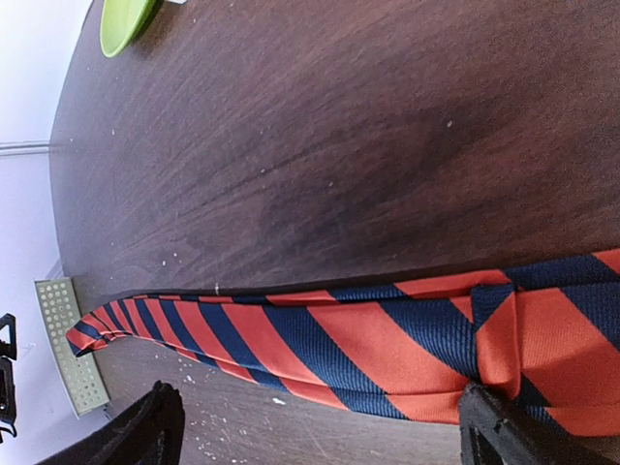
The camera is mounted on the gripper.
> To get the green plate seen at <123, 18> out of the picture by the shortest sideways route, do I slide it right or left?
left
> If you ran np.flipud on the photo, which side would the green plate seen at <123, 18> appear on, right or left?
left
